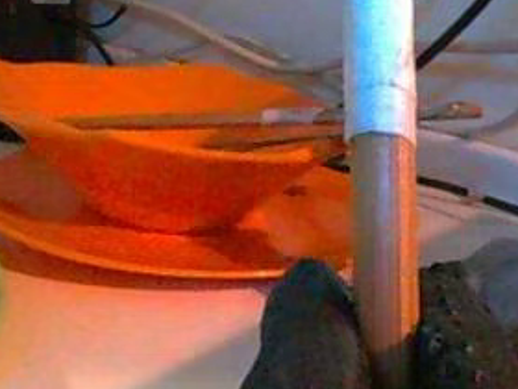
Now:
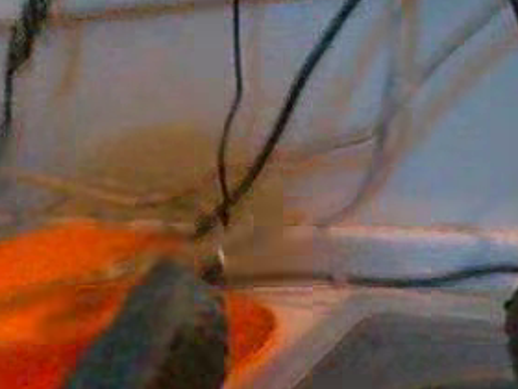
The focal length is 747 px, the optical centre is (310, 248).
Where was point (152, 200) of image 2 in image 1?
[294, 68]
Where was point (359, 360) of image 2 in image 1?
[495, 276]
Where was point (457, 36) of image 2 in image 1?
out of view
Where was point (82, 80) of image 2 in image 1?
out of view
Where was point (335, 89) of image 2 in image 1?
out of view
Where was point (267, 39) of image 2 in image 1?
out of view
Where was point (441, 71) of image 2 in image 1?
out of view
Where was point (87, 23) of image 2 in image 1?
out of view
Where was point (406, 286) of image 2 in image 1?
out of view
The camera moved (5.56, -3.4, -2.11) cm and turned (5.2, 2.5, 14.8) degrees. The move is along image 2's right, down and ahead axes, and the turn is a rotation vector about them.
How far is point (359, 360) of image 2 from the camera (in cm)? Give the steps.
Same point in image 1: (495, 276)
Lens distortion: small
Corrected for the turn = (495, 276) rotated by (-5.2, -2.5, -14.8) degrees = (472, 299)
Disparity in x = 472 - 359 = 113 px
Pixels from centre = 472 - 310 = 162 px
Depth = (focal length * move right - pixels from centre * move ahead) / disparity = (747 * 5.56 - 162 * (-2.11)) / 113 = (4153.32 - (-341.82)) / 113 = 4495.14 / 113 = 39.8 cm
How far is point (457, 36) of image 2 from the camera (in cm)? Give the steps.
Same point in image 1: out of view, so can't triangulate
Estimated depth ≈ 42.5 cm
